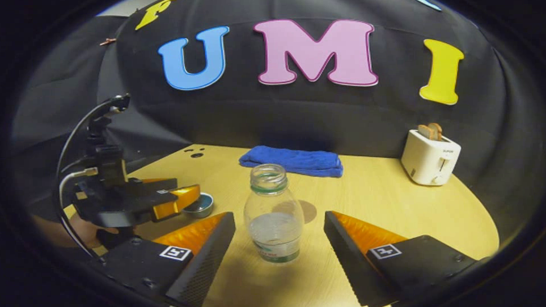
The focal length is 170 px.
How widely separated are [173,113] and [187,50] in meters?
0.326

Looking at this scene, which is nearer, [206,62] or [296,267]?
[296,267]

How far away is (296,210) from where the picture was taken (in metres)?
0.174

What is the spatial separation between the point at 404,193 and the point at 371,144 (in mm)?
262

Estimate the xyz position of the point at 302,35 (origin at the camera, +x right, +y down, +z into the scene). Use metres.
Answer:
(0.081, -0.393, 0.372)

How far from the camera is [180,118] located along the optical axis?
0.666 meters

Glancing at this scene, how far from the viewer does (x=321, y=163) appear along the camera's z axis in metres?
0.578

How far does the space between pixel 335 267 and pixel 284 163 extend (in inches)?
17.22

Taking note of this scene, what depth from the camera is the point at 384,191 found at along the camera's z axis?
0.413m

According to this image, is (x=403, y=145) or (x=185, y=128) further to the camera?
(x=185, y=128)

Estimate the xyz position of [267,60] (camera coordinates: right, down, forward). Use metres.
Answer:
(-0.020, -0.326, 0.454)

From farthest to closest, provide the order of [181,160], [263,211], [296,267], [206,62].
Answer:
[181,160], [206,62], [296,267], [263,211]

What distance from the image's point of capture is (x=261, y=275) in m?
0.208

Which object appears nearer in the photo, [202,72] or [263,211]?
[263,211]

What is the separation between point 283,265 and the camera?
9.04 inches

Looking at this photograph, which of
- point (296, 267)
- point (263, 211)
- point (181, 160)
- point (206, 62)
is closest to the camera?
point (263, 211)

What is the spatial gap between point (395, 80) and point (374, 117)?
0.179 meters

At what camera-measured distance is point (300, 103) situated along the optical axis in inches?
21.45

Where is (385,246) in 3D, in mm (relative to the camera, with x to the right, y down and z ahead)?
(64, 60, 66)

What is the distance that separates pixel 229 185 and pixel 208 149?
0.353 metres

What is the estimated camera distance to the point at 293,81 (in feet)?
1.612

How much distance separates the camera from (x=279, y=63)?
45.5 cm

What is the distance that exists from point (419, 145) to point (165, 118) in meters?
1.001
